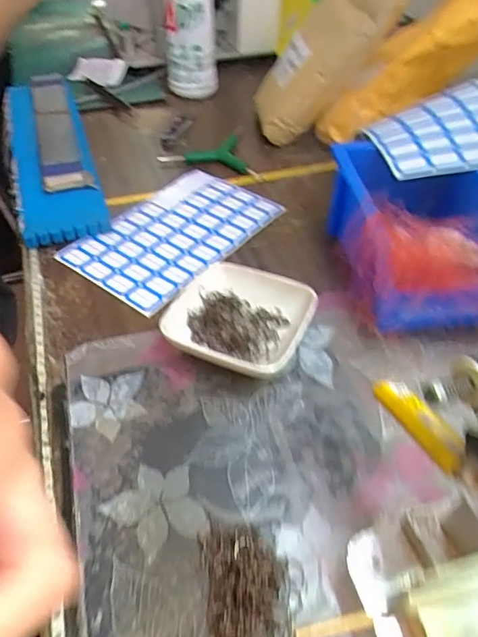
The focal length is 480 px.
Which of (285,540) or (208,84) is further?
(208,84)

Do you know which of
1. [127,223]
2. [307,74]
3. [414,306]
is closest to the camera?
[414,306]

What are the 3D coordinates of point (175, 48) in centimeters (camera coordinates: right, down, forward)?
(-8.6, -36.6, 65.6)

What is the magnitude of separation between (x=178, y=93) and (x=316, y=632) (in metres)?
0.687

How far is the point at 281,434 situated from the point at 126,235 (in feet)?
0.849

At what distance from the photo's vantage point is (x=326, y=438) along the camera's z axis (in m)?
0.315

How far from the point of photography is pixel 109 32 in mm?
791

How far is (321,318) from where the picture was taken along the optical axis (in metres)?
0.394

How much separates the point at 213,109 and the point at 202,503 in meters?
0.594

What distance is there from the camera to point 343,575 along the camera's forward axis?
256 mm

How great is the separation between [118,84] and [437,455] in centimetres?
71.9

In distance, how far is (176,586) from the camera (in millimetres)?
253

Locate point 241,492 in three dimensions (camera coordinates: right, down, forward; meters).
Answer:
(0.001, 0.104, 0.289)

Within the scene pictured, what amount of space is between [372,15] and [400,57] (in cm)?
6.8

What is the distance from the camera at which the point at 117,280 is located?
0.423 metres

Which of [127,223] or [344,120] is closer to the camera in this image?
[127,223]

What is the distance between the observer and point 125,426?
320mm

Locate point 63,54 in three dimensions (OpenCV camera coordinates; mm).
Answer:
(-302, -453, 831)

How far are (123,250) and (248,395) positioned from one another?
0.661ft

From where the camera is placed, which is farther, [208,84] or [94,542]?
[208,84]

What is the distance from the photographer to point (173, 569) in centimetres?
25.8

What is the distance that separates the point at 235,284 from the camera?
0.400 metres

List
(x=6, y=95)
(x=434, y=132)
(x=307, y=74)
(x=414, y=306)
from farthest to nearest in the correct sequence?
(x=6, y=95), (x=307, y=74), (x=434, y=132), (x=414, y=306)
